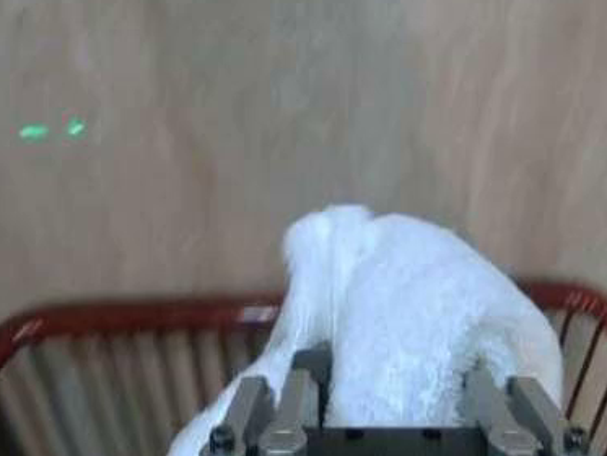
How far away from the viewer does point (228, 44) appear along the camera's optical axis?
13.27 inches

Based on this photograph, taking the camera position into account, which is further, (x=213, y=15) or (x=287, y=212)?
(x=287, y=212)

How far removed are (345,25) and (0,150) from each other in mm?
225

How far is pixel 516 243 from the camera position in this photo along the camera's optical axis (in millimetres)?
411

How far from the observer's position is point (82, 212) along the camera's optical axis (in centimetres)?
39.5

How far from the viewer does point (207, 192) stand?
395mm

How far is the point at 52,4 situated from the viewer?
0.318 m

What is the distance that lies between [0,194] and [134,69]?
4.24 inches

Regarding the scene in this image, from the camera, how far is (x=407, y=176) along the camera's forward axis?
1.274 feet

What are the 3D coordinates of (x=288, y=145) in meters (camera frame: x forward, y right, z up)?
(0.378, -0.009, 0.044)

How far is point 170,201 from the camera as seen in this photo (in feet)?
1.304

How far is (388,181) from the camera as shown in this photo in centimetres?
39.2

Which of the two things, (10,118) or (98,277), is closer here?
(10,118)

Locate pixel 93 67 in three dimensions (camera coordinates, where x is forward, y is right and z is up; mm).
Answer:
(342, -130, 76)

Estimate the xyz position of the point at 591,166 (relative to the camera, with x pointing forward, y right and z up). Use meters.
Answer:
(0.373, 0.213, 0.034)

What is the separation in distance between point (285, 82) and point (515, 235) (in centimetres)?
20.2

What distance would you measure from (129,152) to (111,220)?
0.160 feet

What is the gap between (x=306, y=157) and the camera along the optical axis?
1.254ft

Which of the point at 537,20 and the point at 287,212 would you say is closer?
the point at 537,20

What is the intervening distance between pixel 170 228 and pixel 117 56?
10.7 cm

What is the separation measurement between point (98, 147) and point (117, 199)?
0.034 metres
